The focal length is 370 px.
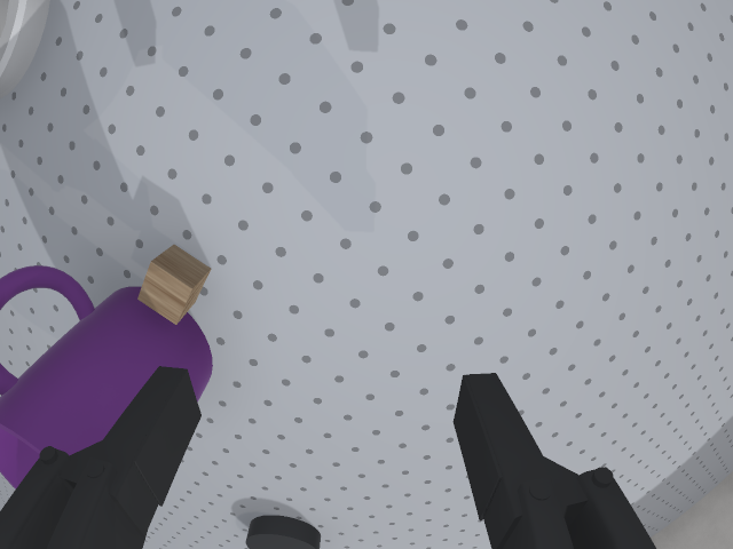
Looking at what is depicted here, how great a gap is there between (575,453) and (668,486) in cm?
19.3

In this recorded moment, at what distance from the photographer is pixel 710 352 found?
18.2 centimetres

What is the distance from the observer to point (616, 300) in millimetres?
165

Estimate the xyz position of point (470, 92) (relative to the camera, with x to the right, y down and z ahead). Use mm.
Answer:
(40, -71, 129)

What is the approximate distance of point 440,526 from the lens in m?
0.25

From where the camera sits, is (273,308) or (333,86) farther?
(273,308)

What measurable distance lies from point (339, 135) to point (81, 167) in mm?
127

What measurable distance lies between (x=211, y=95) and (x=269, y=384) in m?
0.14

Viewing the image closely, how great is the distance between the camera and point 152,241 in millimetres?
155

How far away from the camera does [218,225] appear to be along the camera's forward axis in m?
0.15

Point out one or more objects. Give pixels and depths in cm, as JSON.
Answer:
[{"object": "mug", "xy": [88, 370], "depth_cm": 10.7}, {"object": "block", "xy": [173, 283], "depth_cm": 13.9}, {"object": "cap", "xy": [282, 533], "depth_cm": 22.7}]

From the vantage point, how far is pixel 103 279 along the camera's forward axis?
163 millimetres

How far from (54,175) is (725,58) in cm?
35.9

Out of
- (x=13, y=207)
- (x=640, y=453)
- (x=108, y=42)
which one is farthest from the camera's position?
(x=640, y=453)

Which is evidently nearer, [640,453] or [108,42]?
[108,42]

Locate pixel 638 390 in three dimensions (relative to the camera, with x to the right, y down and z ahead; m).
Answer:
(0.178, 0.076, 0.191)

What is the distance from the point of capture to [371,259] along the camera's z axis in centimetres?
15.8

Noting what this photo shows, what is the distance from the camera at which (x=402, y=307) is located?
0.547ft
